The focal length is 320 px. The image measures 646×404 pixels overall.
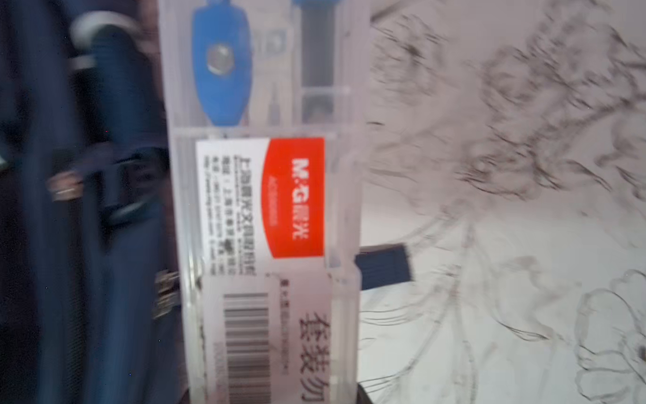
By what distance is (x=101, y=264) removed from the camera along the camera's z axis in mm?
165

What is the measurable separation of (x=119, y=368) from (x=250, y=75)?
6.67 inches

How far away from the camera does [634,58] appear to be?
0.259m

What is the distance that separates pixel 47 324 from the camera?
149 millimetres

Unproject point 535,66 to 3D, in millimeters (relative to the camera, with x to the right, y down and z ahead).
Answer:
(145, -87, 259)

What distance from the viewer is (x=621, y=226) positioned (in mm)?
243

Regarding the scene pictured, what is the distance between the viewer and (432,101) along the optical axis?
0.256 meters

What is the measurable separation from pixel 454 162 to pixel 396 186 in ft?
0.140

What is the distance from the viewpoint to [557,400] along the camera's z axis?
227 mm

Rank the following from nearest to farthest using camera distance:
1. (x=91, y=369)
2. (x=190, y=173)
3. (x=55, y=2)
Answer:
(x=190, y=173) < (x=91, y=369) < (x=55, y=2)

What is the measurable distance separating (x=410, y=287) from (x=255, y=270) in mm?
192

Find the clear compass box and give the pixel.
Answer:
(268, 220)

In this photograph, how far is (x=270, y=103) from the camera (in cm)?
6.4

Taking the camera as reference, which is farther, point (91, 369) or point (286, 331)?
point (91, 369)

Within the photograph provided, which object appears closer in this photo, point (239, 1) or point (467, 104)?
point (239, 1)

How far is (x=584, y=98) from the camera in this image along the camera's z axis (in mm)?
255

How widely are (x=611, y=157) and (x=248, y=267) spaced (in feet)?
0.909

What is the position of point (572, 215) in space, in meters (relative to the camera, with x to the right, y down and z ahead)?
(0.163, 0.010, 0.244)
